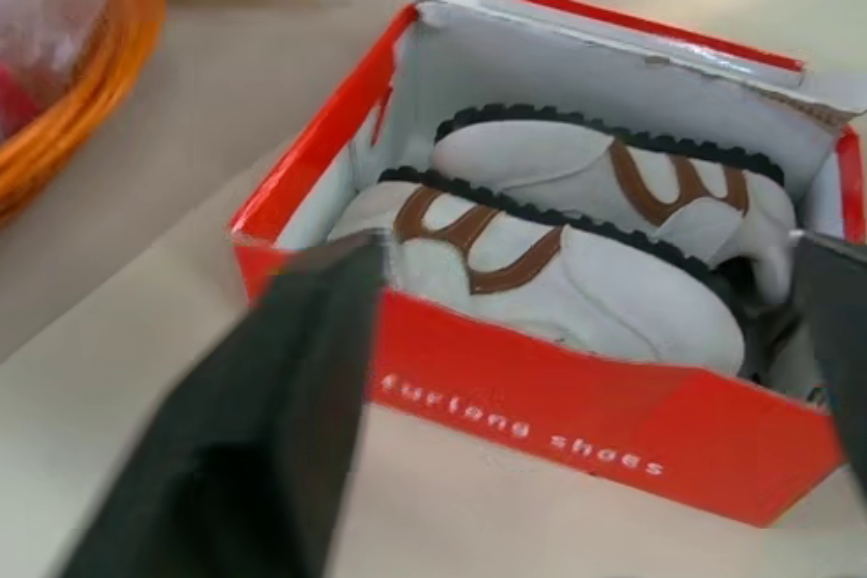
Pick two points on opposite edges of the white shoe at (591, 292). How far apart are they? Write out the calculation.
Real size ≈ 15.2 cm
Opposite edges: (343, 214), (745, 341)
Apparent size = √((745 − 343)² + (341 − 214)²) = 422 px
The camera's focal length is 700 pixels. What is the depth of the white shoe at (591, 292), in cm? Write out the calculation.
Depth = focal length × real size / apparent size = 700 × 15.2 / 422 = 25.2 cm
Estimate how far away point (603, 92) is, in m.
0.301
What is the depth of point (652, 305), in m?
0.228
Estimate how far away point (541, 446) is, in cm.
24.7
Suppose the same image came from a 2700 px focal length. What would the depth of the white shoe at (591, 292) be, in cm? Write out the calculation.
Depth = focal length × real size / apparent size = 2700 × 15.2 / 422 = 97.3 cm
